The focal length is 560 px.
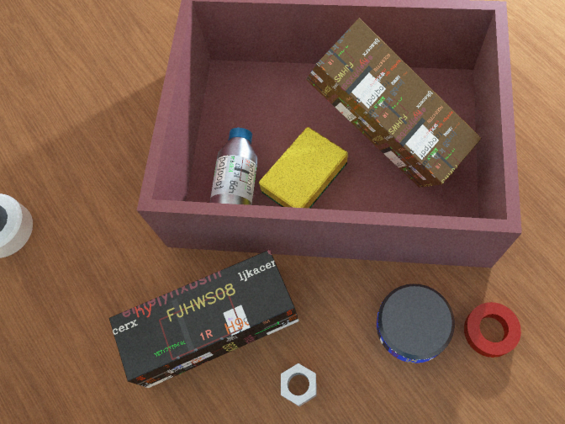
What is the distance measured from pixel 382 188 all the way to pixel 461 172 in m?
0.104

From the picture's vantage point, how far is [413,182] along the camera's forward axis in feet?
2.359

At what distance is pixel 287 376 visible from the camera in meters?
0.624

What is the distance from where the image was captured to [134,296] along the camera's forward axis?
2.285ft

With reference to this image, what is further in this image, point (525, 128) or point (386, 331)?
point (525, 128)

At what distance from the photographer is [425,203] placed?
0.707 meters

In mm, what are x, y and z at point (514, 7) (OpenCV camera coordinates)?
(340, -301, 816)

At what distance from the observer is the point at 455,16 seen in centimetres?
68.7

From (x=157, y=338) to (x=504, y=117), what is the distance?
445 mm

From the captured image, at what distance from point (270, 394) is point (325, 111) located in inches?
14.77

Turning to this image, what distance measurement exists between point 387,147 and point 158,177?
0.874 ft

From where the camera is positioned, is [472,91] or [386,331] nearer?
[386,331]

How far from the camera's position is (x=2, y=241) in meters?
0.703

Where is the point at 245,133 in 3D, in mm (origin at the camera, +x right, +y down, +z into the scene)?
(-48, -101, 724)

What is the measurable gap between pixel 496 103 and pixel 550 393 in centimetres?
32.9

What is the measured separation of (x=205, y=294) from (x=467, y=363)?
304 millimetres

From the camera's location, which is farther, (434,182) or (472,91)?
(472,91)

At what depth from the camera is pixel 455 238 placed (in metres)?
0.592

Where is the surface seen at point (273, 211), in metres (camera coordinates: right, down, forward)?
(-0.009, 0.000, 0.593)

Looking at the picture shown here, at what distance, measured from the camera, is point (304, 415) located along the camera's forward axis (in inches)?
24.65

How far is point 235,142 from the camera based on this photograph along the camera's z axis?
711 mm
